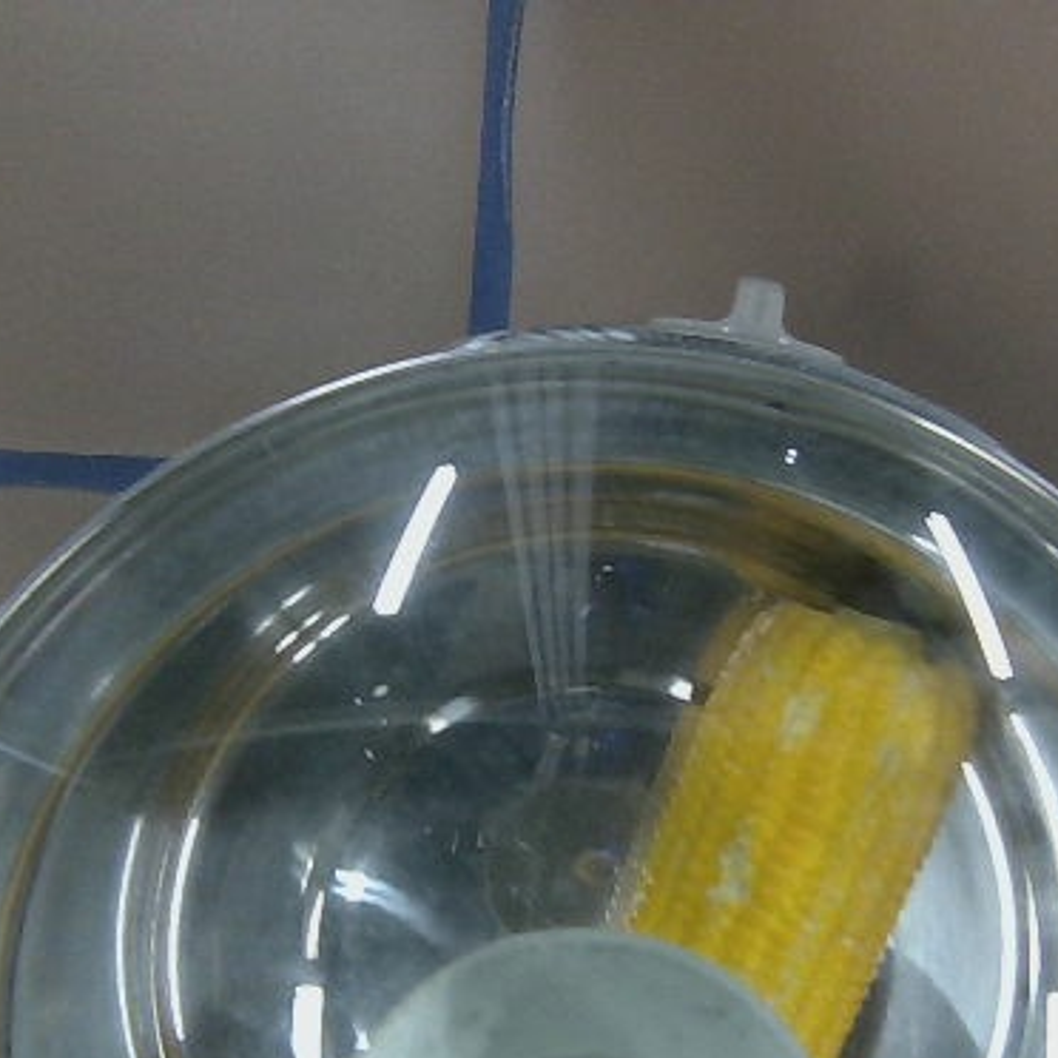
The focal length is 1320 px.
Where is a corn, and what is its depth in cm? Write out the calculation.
Pixel: (809, 780)
Edge pixels: (665, 767), (914, 872)
Apparent size = sqrt((914 - 665)^2 + (872 - 767)^2) = 270 px
Actual size: about 5.2 cm
Depth = focal length * actual size / apparent size = 1320 * 5.2 / 270 = 25.4 cm
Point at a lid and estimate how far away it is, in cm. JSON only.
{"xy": [228, 826], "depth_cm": 27.0}
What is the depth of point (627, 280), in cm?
33.4
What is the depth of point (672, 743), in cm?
27.3
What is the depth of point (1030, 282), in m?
0.33
